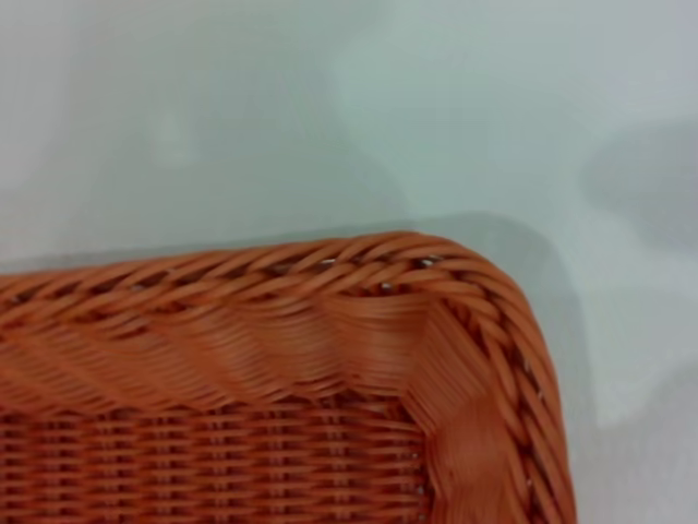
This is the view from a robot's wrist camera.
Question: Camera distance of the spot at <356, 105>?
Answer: 10.8 in

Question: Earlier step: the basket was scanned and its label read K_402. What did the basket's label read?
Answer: The basket's label read K_402.

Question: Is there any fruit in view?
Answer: No, there is no fruit in view.

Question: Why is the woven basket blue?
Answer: The woven basket isn't blue; it is orange-brown.

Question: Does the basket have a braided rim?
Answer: Yes, the basket's rim is braided.

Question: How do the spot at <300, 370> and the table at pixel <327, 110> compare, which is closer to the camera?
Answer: the spot at <300, 370>

